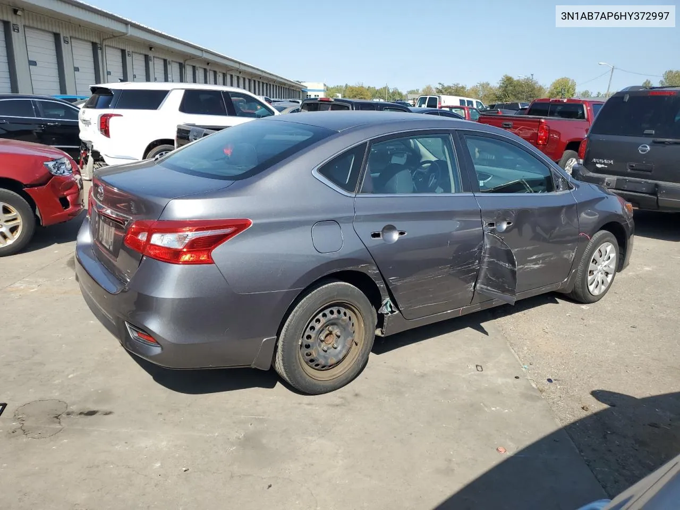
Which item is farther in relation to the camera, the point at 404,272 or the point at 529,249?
the point at 529,249

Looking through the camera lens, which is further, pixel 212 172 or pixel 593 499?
pixel 212 172

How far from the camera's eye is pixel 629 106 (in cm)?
808

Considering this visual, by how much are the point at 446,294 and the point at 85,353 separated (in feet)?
8.67

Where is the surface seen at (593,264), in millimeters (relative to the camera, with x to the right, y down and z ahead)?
(2452, 95, 5223)

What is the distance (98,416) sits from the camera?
3180mm

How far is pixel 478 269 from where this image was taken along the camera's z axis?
406cm

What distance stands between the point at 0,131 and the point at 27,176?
19.5ft

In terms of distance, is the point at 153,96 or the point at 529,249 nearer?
the point at 529,249

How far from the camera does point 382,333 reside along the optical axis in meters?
3.82

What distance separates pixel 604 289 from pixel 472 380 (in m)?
2.43

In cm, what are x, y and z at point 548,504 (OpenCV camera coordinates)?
(103, 124, 268)

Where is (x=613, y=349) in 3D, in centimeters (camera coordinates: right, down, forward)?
(226, 78, 447)

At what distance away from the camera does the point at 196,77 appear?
38688 mm

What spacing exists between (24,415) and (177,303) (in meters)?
1.21

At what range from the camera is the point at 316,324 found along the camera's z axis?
133 inches

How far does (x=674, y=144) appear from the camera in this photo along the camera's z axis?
24.3 ft

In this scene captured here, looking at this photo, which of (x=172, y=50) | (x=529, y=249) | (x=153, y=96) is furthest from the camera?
(x=172, y=50)

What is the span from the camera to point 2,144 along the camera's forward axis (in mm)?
6051

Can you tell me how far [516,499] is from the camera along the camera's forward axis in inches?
106

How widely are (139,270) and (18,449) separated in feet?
3.67

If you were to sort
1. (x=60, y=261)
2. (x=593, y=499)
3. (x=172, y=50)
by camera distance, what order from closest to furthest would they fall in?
(x=593, y=499) < (x=60, y=261) < (x=172, y=50)

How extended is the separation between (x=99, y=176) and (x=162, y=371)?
54.9 inches
